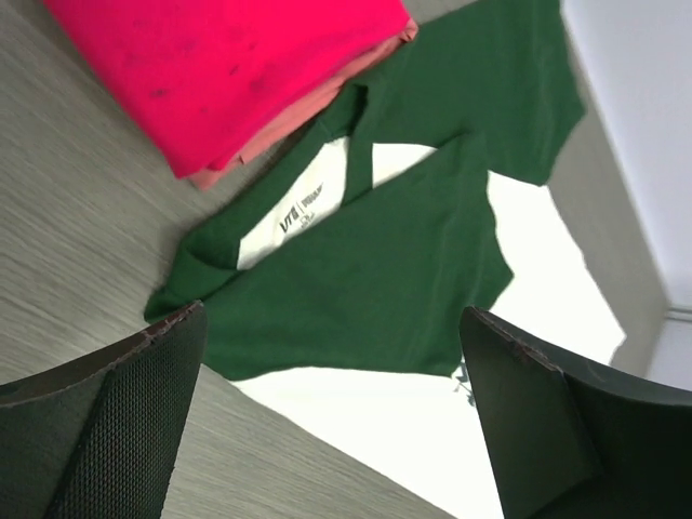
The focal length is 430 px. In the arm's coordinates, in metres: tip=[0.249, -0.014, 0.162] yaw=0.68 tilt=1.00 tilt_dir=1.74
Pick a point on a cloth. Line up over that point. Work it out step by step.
Cloth: at (205, 72)
Going straight down, the gripper lands at: (197, 281)
Offset right in the image ≈ -0.010 m
Offset up in the image ≈ 0.110 m
Image right, in the arm's axes = (cos(yaw), sin(yaw)) = (cos(0.68), sin(0.68)) = (0.778, 0.629)
Image up, in the arm's axes = (-sin(yaw), cos(yaw)) = (-0.629, 0.778)
Move = offset right × image right + offset up × image up = -0.010 × (0.778, 0.629) + 0.110 × (-0.629, 0.778) = (-0.077, 0.079) m
New position = tip + move = (0.249, -0.014) + (-0.077, 0.079) = (0.172, 0.065) m
Length of the move = √((-0.077)² + 0.079²) = 0.110 m
Lined up already (within 0.02 m)? 0.110 ≥ 0.02, so no
